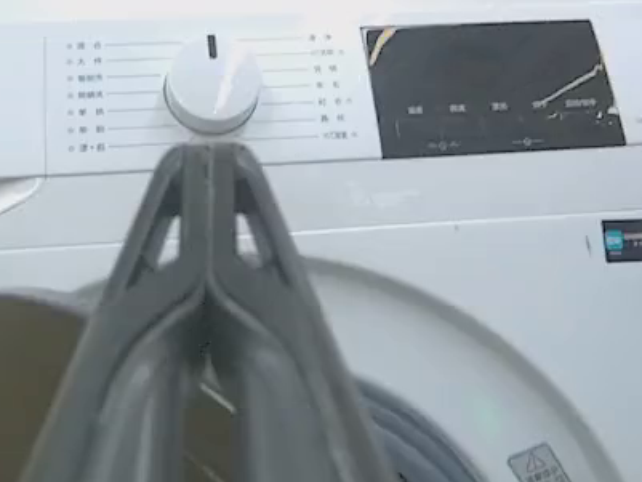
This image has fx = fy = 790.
- Give the depth of the spot at (365, 196) relative to the camera. Answer in m. Return JSON.
- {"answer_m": 0.458}
- Estimate, in the real 3D scene, the distance from the spot at (524, 271) to the spot at (365, 196). Answer in m. Return JSON.
- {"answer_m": 0.101}
- How far is the spot at (354, 122) from me, looking through this camera, in m? Return JSON.
- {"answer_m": 0.461}
- What's the camera depth reading for the spot at (639, 306), in m? Return JSON.
- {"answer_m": 0.488}
- The spot at (636, 461) — depth, in m? Return JSON.
- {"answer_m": 0.486}
- How much distance separates the camera from the spot at (80, 273), in m? Return JSON.
- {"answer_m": 0.423}
- Give me the depth of the spot at (605, 362). Answer in m. Return JSON.
- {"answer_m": 0.483}
- Estimate the distance that separates the spot at (80, 273) and the spot at (636, 461). Answer in m. Return JSON.
- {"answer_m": 0.332}
